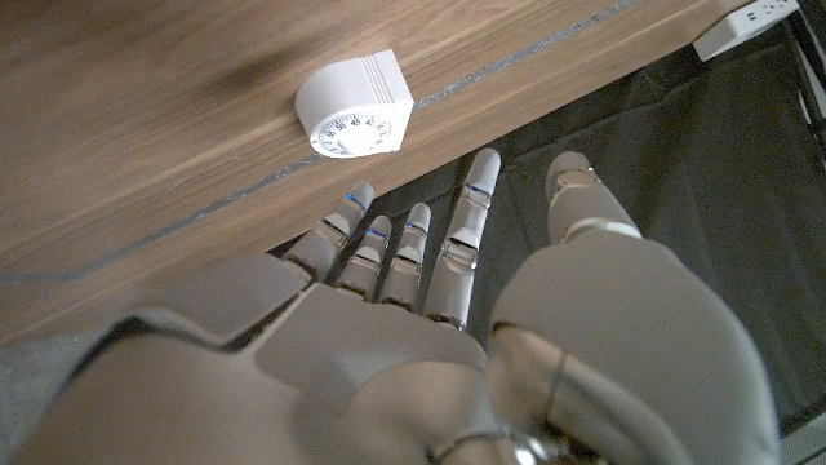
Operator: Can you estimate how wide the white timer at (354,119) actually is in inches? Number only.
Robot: 3.6
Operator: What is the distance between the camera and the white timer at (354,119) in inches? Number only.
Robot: 9.0
